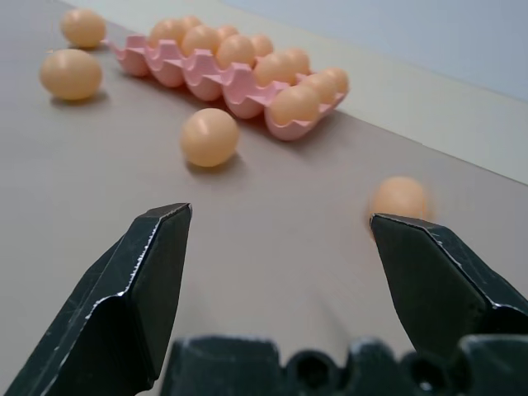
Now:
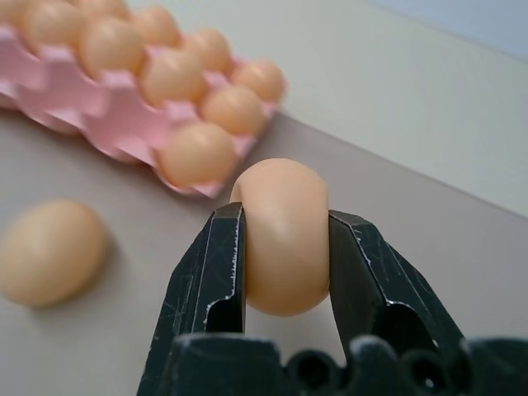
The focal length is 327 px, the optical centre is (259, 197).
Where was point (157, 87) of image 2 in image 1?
[266, 73]
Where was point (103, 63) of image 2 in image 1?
[230, 60]
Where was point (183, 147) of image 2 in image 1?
[286, 100]
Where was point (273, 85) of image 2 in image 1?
[343, 82]
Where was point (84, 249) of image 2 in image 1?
[232, 132]
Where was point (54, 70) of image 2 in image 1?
[200, 61]
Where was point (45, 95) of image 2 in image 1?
[194, 74]
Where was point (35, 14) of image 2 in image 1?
[189, 33]
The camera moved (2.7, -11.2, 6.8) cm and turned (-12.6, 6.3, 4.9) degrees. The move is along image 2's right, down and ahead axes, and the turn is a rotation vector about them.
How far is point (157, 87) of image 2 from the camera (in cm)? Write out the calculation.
In image 1: (266, 73)
Lens distortion: small
Corrected for the turn = (266, 73) rotated by (12.6, -6.3, -4.9) degrees = (213, -18)
Shift in y = -18 - 87 = -105 px
Pixels from centre = -18 - 197 = -215 px
Depth = (focal length · move down - pixels from centre · move ahead) / shift = (327 · (-11.2) - (-215) · 6.8) / (-105) = (-3662.4 - (-1462)) / (-105) = -2200.4 / (-105) = 21.0 cm
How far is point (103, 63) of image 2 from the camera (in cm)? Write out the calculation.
In image 1: (230, 60)
Lens distortion: small
Corrected for the turn = (230, 60) rotated by (12.6, -6.3, -4.9) degrees = (170, -33)
Shift in y = -33 - 63 = -96 px
Pixels from centre = -33 - 197 = -230 px
Depth = (focal length · move down - pixels from centre · move ahead) / shift = (327 · (-11.2) - (-230) · 6.8) / (-96) = (-3662.4 - (-1564)) / (-96) = -2098.4 / (-96) = 21.9 cm
